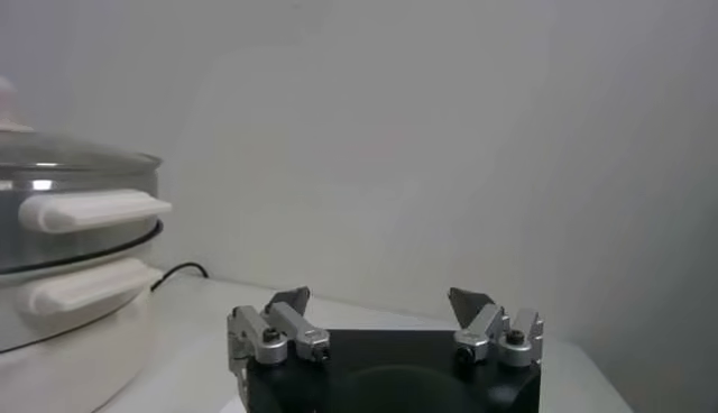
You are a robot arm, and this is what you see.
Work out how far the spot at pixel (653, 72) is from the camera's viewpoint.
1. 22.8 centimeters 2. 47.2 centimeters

2

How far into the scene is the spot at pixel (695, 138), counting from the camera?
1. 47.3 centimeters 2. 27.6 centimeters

1

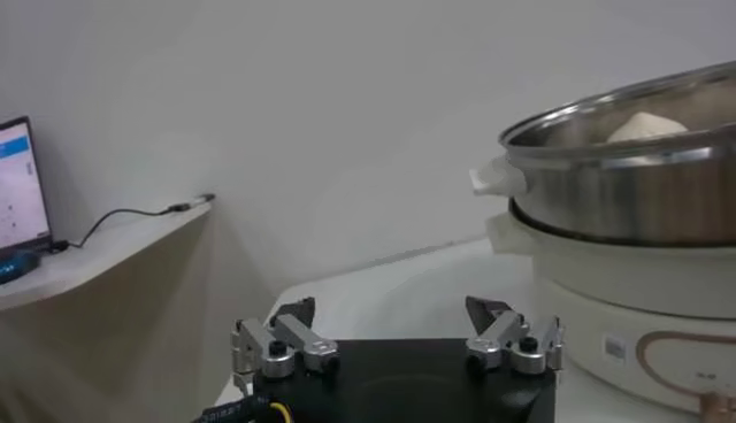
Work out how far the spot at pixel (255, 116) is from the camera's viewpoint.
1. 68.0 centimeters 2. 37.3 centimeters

1

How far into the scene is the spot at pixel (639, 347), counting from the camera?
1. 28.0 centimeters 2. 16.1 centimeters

1

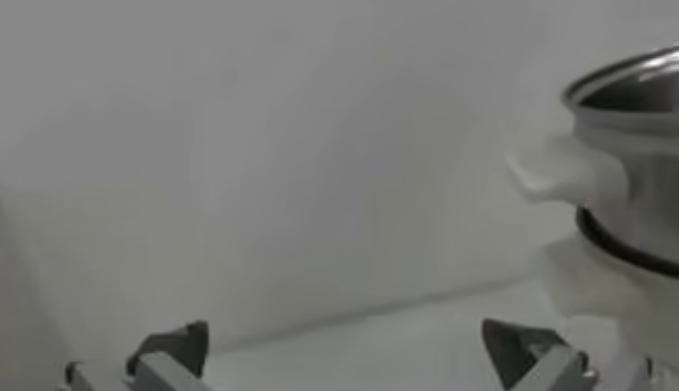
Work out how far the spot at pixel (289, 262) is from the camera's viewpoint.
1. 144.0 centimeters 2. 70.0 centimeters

2

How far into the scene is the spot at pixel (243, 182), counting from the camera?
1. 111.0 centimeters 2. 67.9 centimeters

2

